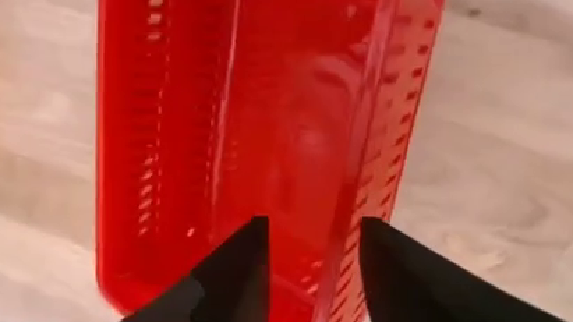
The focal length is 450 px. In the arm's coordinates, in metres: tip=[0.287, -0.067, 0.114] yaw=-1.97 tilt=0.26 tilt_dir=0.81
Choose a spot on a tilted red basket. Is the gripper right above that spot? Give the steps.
Tilted red basket: pixel (244, 103)
Going straight down, the gripper lands at: (358, 141)
Error right in the picture ~ -0.055 m
Error up in the picture ~ 0.019 m
Picture right, in the arm's axes = (cos(yaw), sin(yaw)) = (cos(-1.97), sin(-1.97)) = (-0.389, -0.921)
Picture up, in the arm's axes = (-sin(yaw), cos(yaw)) = (0.921, -0.389)
Move = error right * picture right + error up * picture up = -0.055 * (-0.389, -0.921) + 0.019 * (0.921, -0.389) = (0.039, 0.043) m
New position = tip + move = (0.287, -0.067) + (0.039, 0.043) = (0.326, -0.024) m
Length of the move = sqrt(0.039**2 + 0.043**2) = 0.058 m
Lined up (within 0.02 m)? 0.058 >= 0.02, so no
